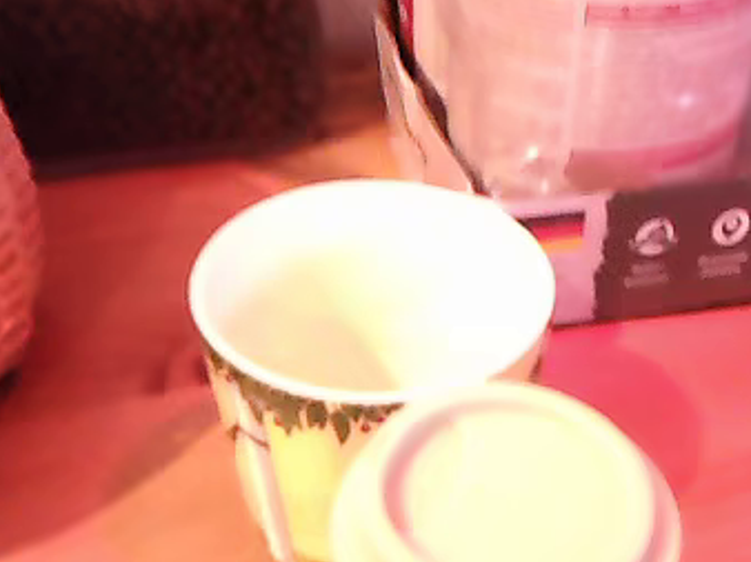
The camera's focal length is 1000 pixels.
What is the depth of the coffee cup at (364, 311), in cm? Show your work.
Physical size ≈ 8.5 cm
Edges: (236, 445), (476, 197)
Size in the image = √((476 - 236)² + (445 - 197)²) = 345 px
Depth = focal length · physical size / size in the image = 1000 · 8.5 / 345 = 24.6 cm
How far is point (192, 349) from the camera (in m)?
0.327
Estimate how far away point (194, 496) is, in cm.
28.1
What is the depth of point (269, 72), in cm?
40.0
